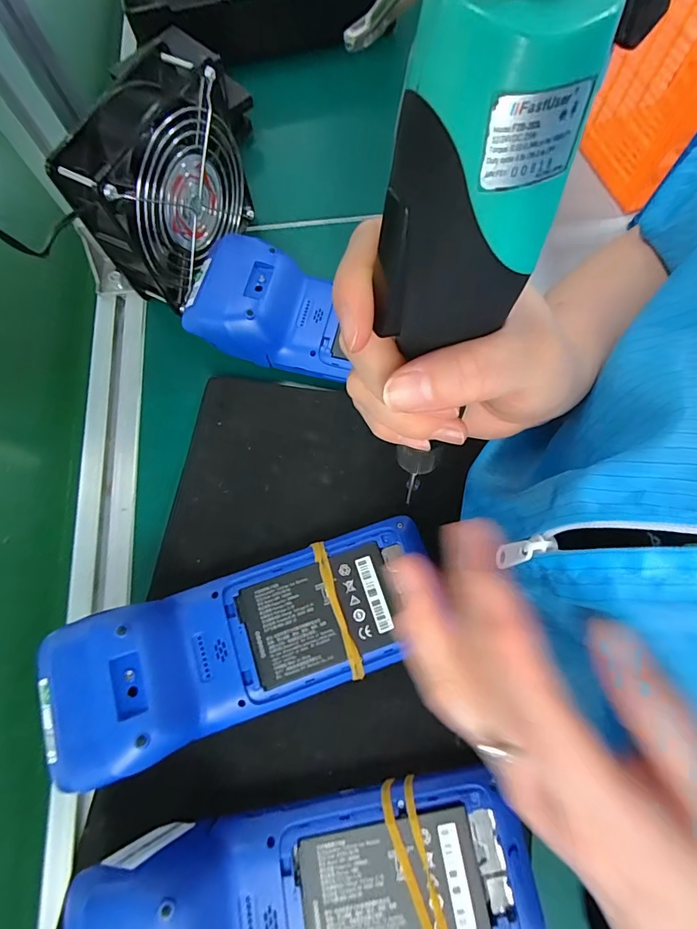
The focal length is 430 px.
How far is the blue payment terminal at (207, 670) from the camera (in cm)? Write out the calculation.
Opposite edges: (38, 701), (423, 549)
Real size: about 23.9 cm
Apparent size = sqrt((423 - 38)^2 + (701 - 549)^2) = 414 px
Distance = focal length * real size / apparent size = 430 * 23.9 / 414 = 24.8 cm
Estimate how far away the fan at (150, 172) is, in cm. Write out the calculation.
Opposite edges: (241, 87), (108, 258)
Real size: about 15.4 cm
Apparent size = sqrt((241 - 108)^2 + (258 - 87)^2) = 217 px
Distance = focal length * real size / apparent size = 430 * 15.4 / 217 = 30.5 cm
